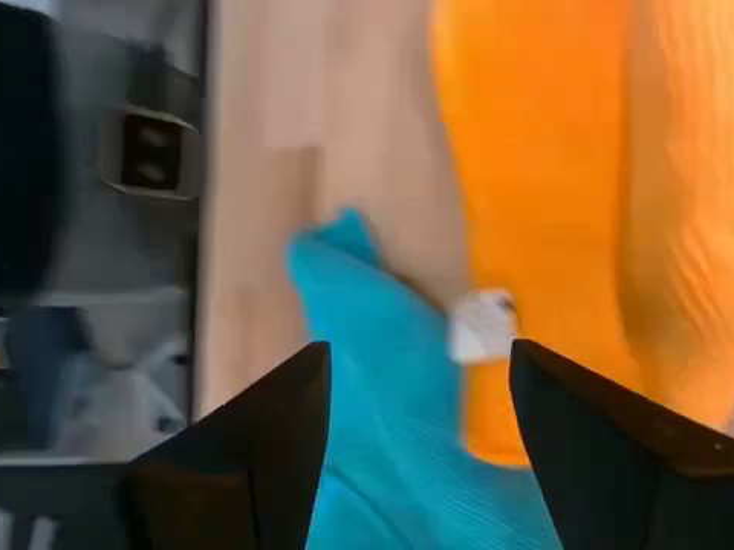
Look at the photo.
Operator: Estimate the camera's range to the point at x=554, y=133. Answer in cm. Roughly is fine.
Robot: ~15 cm
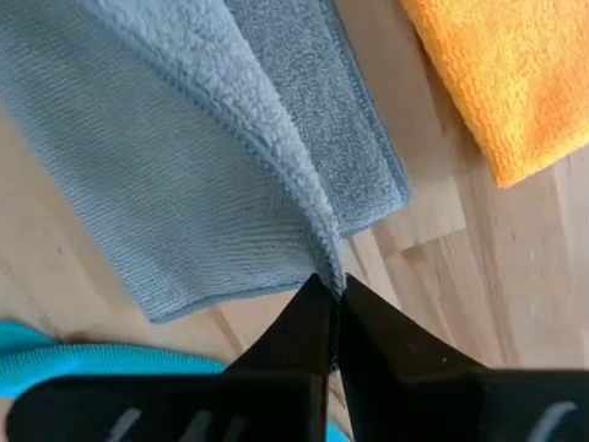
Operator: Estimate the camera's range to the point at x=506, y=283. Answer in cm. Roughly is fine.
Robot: ~20 cm
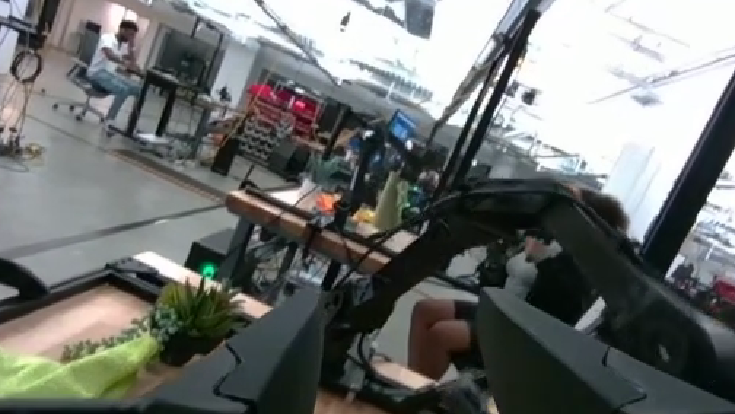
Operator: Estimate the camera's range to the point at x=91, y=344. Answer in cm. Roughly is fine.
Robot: ~56 cm
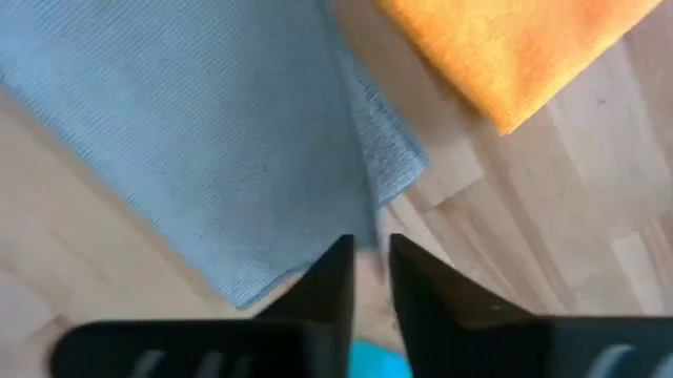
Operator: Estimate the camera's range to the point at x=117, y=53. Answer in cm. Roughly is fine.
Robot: ~16 cm
